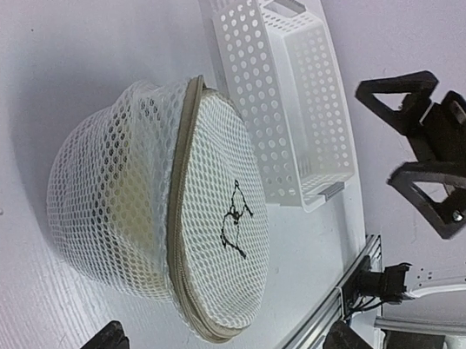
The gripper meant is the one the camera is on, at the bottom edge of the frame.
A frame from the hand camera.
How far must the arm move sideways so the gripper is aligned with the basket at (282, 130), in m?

right 0.061

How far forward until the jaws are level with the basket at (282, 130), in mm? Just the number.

263

